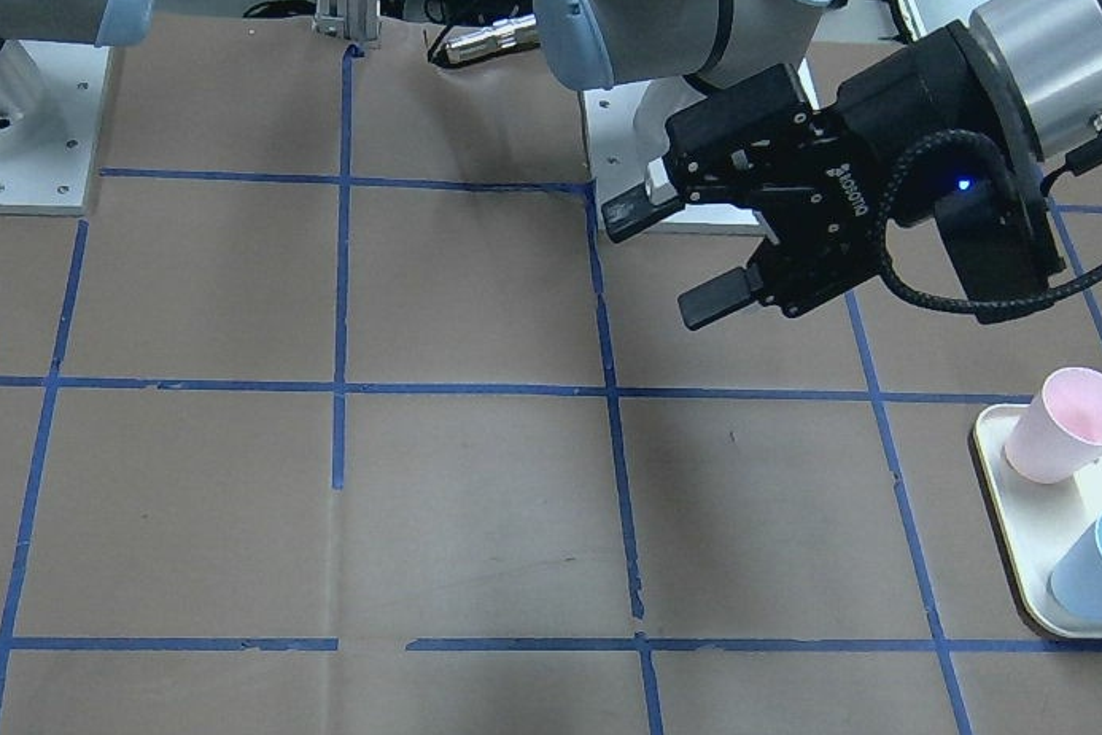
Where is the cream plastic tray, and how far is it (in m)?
(1086, 554), 0.851 m
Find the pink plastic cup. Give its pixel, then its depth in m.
(1078, 416), 0.938 m
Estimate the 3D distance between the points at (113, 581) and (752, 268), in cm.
54.0
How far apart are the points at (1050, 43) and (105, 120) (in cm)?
89.4
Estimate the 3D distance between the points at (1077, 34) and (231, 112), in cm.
85.4
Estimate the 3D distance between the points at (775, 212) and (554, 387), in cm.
46.3
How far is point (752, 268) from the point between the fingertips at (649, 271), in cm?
6.1
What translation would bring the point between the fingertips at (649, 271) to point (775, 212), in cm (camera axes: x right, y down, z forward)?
5.1, -2.0, -4.3
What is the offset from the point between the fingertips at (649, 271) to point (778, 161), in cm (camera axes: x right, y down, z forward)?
4.5, -3.8, -6.4
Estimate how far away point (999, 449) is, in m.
0.96
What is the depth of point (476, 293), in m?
1.03
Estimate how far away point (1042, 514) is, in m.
0.94
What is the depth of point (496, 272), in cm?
104.1
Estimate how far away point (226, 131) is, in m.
1.11
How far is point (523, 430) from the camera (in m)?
0.95
